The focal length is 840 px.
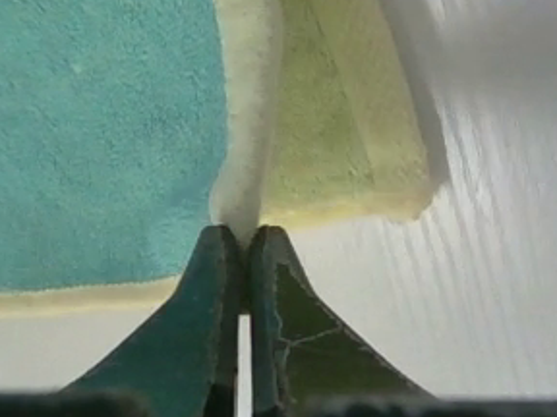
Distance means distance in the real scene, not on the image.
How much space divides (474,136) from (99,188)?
10.3 cm

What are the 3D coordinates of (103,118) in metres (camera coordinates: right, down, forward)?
(-0.045, -0.023, 0.214)

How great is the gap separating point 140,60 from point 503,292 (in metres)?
0.100

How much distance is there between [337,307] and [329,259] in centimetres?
1.4

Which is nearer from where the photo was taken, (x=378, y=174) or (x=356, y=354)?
(x=356, y=354)

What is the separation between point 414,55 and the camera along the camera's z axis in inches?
6.81

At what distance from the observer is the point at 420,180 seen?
0.601 feet

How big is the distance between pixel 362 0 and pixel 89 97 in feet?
0.260

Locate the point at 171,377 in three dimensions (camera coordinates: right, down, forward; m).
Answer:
(-0.011, 0.016, 0.083)

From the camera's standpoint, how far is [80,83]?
212 mm

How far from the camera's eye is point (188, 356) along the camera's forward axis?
88mm

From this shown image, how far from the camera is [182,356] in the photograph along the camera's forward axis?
88mm

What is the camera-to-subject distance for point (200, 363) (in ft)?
0.282

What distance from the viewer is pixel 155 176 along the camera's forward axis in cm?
21.3

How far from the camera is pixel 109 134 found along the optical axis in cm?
21.5

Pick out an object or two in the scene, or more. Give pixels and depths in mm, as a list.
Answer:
- towel [2,109]: 229 mm

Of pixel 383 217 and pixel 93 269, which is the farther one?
pixel 93 269

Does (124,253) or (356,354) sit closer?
(356,354)
